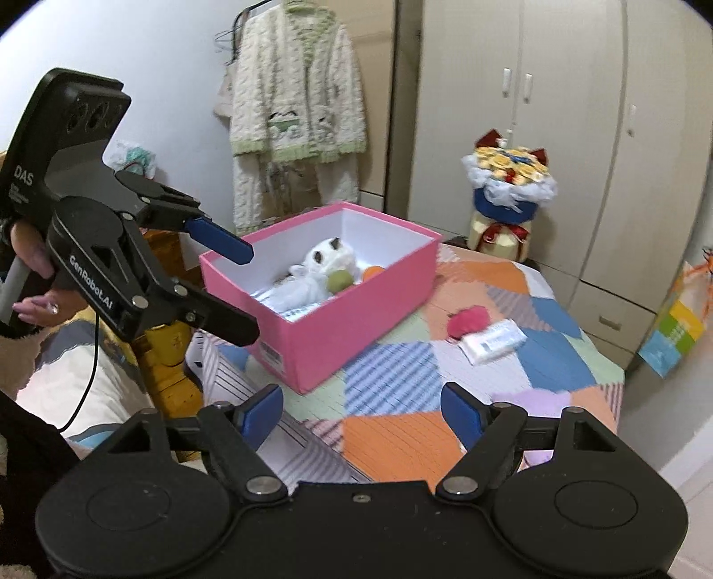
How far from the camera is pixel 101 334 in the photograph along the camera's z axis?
80.3cm

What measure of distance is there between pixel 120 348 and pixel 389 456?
102.2 cm

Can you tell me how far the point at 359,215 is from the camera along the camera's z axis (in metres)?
0.556

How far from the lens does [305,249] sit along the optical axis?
54.6 centimetres

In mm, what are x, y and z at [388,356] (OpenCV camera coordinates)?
(35, 53, 426)

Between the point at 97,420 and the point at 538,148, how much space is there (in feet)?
4.583

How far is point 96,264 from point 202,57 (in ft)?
5.527

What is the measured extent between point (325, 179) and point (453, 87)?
0.687 m

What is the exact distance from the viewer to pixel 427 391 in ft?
1.258

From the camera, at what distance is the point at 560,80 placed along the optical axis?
26.87 inches

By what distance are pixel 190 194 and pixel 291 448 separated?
1.576 m

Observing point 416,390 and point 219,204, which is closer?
point 416,390

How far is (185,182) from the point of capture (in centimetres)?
139.1

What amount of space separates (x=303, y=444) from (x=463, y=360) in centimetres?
23.7

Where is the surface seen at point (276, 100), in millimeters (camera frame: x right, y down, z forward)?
(-290, -741, 948)

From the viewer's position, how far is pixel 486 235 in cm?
89.5

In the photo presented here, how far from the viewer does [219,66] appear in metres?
1.176

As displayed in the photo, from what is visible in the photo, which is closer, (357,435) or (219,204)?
(357,435)

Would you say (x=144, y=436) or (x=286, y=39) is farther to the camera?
(x=286, y=39)

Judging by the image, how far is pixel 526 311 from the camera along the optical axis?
537 mm

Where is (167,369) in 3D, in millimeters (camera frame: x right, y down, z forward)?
(-800, 222, 1201)

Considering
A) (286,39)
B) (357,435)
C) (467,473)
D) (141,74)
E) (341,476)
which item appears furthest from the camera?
(141,74)

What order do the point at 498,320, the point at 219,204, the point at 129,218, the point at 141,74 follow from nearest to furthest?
the point at 129,218
the point at 498,320
the point at 141,74
the point at 219,204
